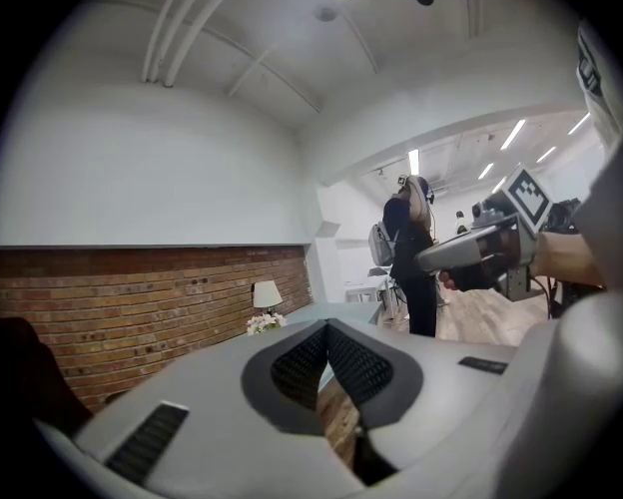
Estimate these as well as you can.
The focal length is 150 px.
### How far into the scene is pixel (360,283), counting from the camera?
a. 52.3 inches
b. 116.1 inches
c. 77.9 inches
c

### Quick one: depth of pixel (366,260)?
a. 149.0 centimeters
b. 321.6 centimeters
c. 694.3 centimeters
b

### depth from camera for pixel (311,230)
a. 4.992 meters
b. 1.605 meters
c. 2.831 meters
b

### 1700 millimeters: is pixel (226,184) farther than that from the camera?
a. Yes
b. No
b

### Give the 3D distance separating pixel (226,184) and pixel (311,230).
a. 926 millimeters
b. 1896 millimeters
a

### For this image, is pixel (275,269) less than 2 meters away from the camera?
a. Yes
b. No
a

